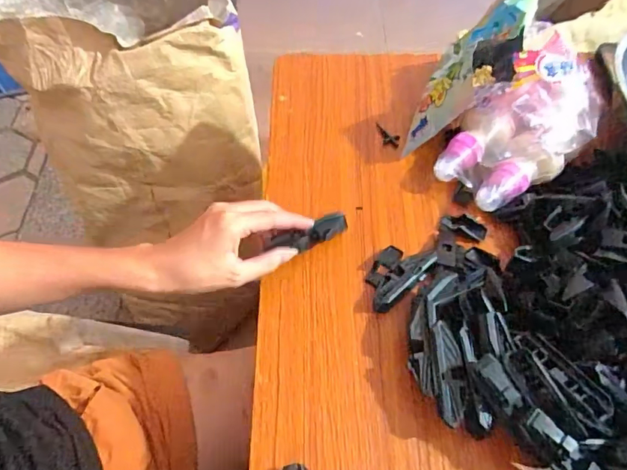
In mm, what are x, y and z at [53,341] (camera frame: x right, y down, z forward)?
(-375, 154, 671)

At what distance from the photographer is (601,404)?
0.31m

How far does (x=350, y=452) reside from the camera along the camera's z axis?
0.34 m

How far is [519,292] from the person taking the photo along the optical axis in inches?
14.80

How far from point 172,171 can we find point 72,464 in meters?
0.46

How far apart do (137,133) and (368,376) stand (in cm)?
50.3

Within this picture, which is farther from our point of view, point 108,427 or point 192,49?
point 192,49

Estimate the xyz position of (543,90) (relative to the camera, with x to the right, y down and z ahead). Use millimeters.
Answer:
(209, -132, 428)

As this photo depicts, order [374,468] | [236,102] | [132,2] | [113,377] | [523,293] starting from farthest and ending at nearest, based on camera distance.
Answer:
[132,2] > [236,102] > [113,377] > [523,293] > [374,468]

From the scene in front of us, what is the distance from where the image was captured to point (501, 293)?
380 millimetres

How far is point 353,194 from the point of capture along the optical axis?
474 mm

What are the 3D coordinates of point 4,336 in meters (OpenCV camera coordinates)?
(-0.444, 0.146, 0.667)

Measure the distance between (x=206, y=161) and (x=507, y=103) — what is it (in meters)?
0.46

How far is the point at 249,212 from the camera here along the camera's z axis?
37.9 cm

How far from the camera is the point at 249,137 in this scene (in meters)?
0.74

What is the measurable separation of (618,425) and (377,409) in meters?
0.16

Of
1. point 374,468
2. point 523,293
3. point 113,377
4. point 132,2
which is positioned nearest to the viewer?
point 374,468

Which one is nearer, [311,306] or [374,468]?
[374,468]

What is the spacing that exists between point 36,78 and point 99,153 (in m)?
0.14

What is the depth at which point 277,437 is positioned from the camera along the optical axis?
34.4 cm

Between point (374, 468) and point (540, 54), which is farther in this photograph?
point (540, 54)

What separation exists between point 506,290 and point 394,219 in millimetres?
125

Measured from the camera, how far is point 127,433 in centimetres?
45.3
